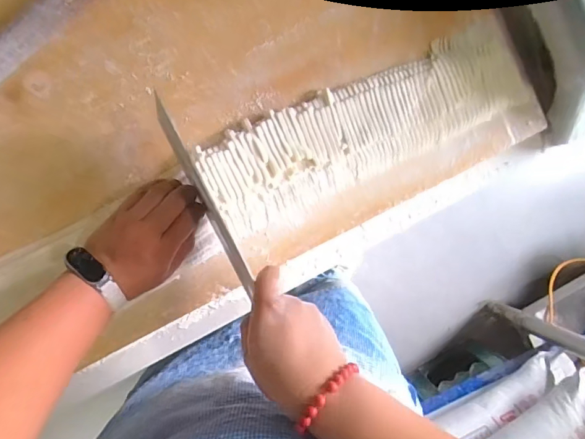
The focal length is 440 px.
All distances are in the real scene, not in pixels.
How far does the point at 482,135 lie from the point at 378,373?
0.326 meters

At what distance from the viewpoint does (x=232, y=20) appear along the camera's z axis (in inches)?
18.85

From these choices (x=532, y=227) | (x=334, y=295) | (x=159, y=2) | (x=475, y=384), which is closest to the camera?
(x=159, y=2)

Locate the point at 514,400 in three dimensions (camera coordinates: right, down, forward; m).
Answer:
(0.505, 0.412, 0.992)

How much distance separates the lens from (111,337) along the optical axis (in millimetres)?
485

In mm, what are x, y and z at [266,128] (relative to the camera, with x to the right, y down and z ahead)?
(-29, -98, 474)

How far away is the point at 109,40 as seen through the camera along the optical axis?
18.36 inches

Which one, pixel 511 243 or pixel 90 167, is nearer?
pixel 90 167

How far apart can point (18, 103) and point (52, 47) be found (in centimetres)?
6.9

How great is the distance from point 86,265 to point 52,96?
0.649ft

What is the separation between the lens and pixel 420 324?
56.67 inches

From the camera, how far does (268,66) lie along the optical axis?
48.8 centimetres

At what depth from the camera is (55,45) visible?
0.462m

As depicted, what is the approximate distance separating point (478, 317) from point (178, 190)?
128.0 cm

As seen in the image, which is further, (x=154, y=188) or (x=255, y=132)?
(x=255, y=132)

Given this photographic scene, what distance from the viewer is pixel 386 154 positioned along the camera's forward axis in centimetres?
49.8

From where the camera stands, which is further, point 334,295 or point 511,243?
point 511,243

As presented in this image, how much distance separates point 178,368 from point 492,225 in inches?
44.30

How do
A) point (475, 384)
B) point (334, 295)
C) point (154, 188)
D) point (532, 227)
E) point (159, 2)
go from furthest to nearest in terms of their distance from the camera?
point (532, 227), point (475, 384), point (334, 295), point (159, 2), point (154, 188)

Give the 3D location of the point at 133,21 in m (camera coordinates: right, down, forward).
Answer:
(-0.170, -0.212, 0.467)

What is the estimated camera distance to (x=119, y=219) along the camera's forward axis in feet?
1.379

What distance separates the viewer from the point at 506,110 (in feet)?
1.690

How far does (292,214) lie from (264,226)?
0.034m
